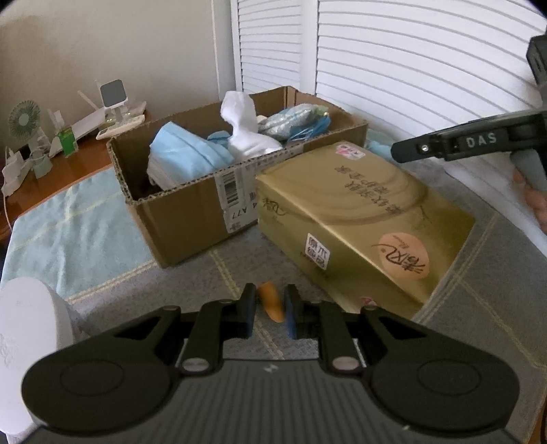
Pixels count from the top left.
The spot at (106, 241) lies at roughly 21.1 cm from the camera.
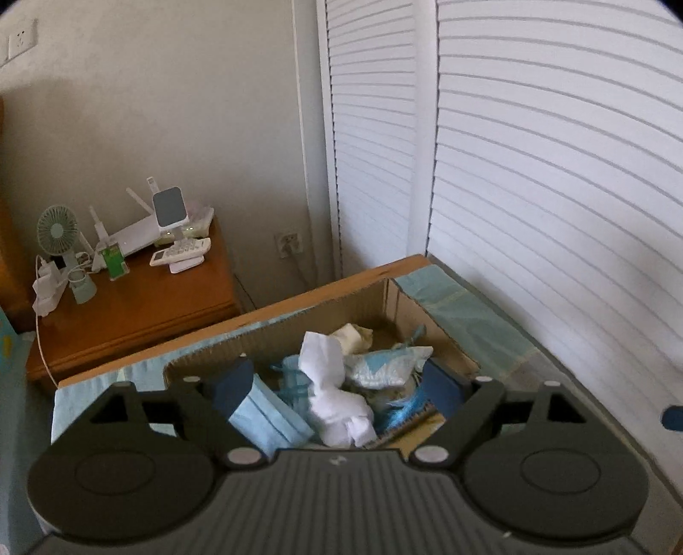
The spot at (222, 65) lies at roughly 60.3 cm from the camera.
